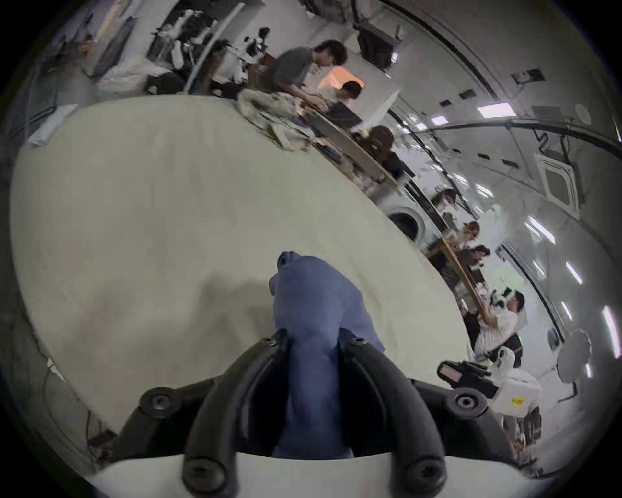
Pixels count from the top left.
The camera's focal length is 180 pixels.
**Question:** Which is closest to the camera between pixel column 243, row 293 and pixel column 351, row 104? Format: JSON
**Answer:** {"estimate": "pixel column 243, row 293"}

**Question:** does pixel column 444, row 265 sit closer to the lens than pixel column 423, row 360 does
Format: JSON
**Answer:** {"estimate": false}

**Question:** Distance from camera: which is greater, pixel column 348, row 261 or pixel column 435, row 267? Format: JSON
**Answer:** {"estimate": "pixel column 435, row 267"}

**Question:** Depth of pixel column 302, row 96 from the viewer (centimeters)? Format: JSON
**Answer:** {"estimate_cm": 106.9}

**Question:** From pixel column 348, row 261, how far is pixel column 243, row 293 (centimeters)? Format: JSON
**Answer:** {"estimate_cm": 25.0}

